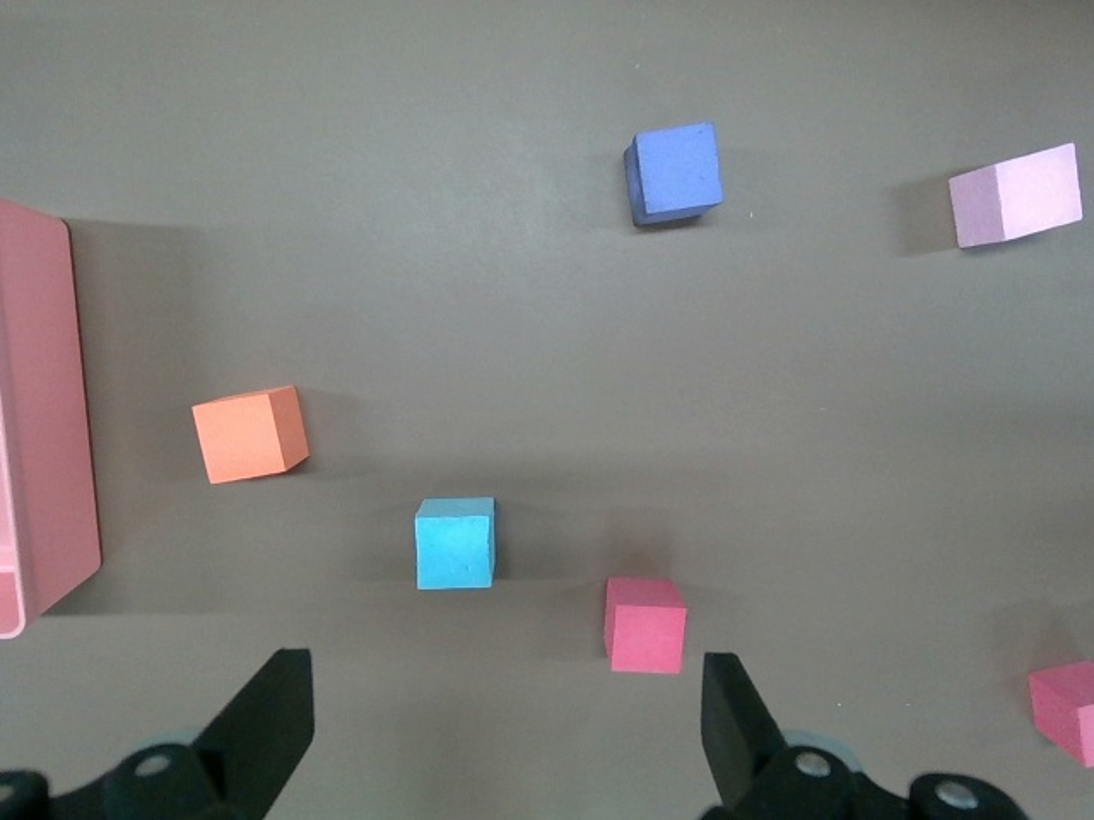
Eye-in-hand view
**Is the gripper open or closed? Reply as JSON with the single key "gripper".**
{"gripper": "open"}

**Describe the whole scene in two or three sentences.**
Several small blocks in orange, light blue, dark blue, pale lilac and pink are spread out on a plain grey surface. Part of a larger pink object with rounded edges is visible at the left. Two black gripper fingers reach in from the bottom.

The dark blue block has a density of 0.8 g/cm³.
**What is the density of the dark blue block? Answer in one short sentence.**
The dark blue block has a density of 0.8 g/cm³.

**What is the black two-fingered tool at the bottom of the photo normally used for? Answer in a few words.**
Grasping and picking up objects

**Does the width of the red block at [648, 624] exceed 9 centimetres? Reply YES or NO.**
NO

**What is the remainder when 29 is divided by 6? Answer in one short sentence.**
The remainder is 5.

